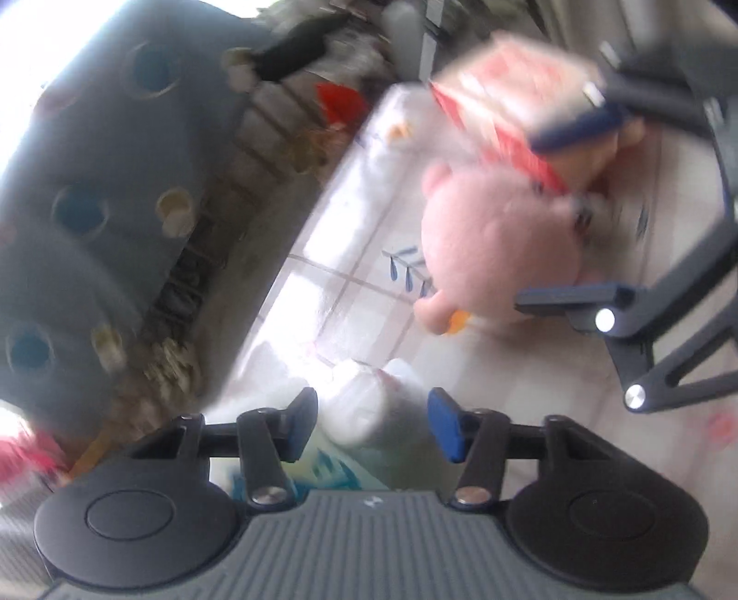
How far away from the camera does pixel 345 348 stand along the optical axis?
0.27 m

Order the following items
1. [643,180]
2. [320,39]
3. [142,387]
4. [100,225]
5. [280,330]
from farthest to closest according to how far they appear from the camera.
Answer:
[142,387] > [100,225] > [320,39] > [280,330] > [643,180]

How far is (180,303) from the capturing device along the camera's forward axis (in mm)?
1256

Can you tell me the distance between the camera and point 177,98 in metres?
0.92

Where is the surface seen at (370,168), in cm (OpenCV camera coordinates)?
(0.3, -15.7, 34.2)

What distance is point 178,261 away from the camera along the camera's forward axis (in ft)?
3.97

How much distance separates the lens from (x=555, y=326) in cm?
20.1

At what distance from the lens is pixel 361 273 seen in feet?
0.98

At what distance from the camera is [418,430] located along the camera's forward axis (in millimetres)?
209

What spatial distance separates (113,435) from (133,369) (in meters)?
0.35

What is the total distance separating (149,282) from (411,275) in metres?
1.22

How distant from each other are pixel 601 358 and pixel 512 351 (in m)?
0.06

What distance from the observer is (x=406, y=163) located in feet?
1.03

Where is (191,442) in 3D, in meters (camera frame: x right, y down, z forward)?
(-0.047, 0.034, 0.079)

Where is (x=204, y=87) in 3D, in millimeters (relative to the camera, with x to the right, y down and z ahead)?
(-607, -848, 962)

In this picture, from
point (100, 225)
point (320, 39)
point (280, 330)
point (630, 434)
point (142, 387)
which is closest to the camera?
point (630, 434)

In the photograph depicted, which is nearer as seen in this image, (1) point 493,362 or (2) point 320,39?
(1) point 493,362

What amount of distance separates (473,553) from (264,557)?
3.5 cm

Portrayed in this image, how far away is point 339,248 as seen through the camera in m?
0.32

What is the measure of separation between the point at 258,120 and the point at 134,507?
1.47m

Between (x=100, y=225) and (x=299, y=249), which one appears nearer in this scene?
(x=299, y=249)

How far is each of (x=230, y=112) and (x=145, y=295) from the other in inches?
30.38

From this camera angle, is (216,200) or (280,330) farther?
(216,200)
